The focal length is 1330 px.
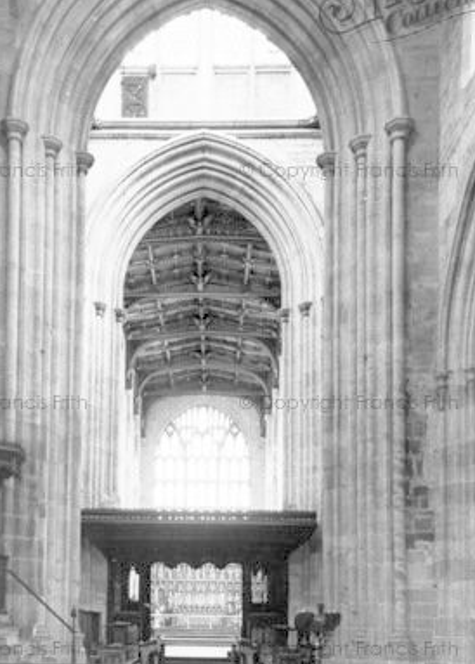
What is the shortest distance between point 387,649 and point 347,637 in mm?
1004

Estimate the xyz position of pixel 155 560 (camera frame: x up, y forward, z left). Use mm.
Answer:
(-4587, 26375, 1648)

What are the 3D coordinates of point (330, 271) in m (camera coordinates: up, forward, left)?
(0.93, 20.65, -1.43)

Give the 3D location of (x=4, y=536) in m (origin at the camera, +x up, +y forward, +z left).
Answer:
(-2.80, 17.94, 3.19)

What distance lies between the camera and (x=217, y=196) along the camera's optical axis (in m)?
29.2

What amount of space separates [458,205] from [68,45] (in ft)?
20.6

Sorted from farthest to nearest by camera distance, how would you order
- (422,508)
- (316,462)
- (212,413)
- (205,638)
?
(212,413)
(205,638)
(316,462)
(422,508)

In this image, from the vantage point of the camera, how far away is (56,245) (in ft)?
64.0

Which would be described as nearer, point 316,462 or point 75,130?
point 75,130

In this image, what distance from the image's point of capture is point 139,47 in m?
29.9

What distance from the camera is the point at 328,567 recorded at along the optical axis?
20019 millimetres

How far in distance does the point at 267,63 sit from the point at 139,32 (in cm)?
951

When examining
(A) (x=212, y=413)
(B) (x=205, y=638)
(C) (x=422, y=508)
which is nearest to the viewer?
(C) (x=422, y=508)

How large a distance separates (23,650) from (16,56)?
8474mm

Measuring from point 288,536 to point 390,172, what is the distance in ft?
28.9

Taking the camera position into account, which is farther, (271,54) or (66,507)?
(271,54)

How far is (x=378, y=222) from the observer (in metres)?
19.4

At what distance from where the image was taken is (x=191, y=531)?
986 inches

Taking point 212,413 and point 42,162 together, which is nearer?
point 42,162

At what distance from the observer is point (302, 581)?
87.8ft

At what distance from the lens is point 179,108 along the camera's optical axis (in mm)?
29366

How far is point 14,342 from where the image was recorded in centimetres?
1855

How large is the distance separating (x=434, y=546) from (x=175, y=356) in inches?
1080
